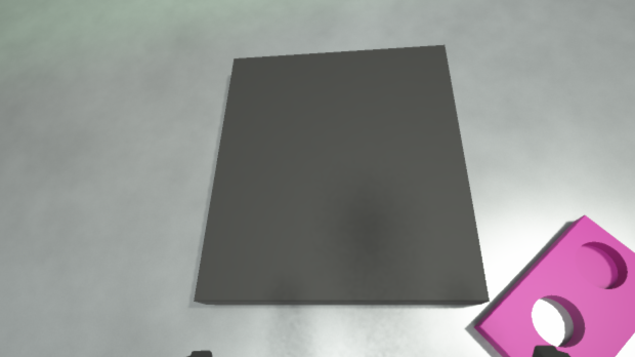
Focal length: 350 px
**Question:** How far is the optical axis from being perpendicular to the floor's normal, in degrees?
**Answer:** 64

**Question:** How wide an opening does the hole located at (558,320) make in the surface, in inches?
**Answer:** 1.1

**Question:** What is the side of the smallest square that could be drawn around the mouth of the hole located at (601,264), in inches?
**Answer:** 1.2

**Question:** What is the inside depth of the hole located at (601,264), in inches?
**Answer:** 0.4

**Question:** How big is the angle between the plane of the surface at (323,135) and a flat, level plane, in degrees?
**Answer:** 0

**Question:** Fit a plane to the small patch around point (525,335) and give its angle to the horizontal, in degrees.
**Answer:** 0

